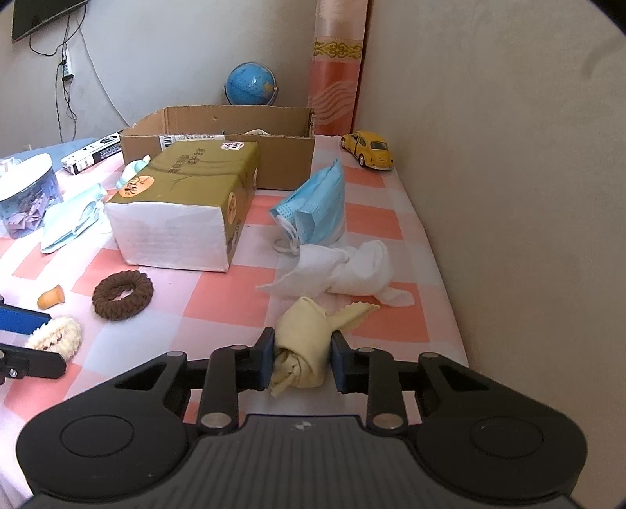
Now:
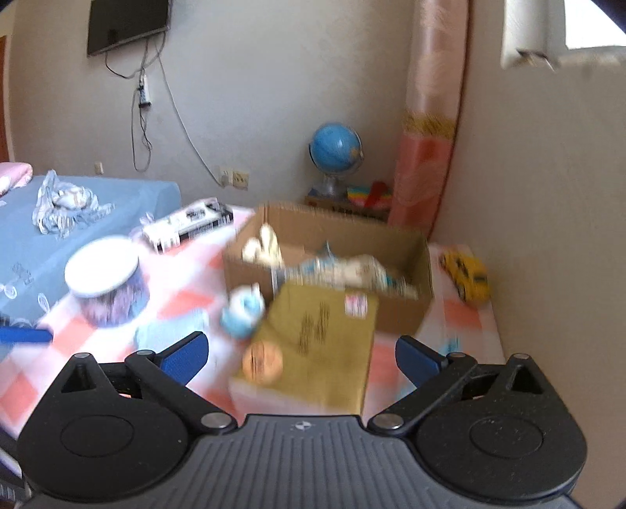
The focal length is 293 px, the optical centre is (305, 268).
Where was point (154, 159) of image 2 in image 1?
[79, 129]
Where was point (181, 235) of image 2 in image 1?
[94, 155]
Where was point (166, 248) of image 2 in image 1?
[82, 168]
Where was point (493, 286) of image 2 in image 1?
[398, 157]
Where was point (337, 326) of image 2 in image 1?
[210, 156]
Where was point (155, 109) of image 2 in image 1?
[77, 80]
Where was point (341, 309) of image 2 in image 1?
[217, 148]
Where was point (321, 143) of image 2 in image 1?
[234, 82]
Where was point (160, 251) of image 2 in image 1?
[76, 172]
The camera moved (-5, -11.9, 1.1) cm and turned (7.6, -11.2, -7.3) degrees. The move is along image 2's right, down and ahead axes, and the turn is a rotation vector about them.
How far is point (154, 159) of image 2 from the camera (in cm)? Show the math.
Match in image 1: (79, 129)
Lens distortion: too large to triangulate
Estimated depth ≈ 144.0 cm
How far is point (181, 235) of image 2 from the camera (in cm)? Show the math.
Match in image 1: (94, 155)
Lens distortion: too large to triangulate
Estimated depth ≈ 43.7 cm
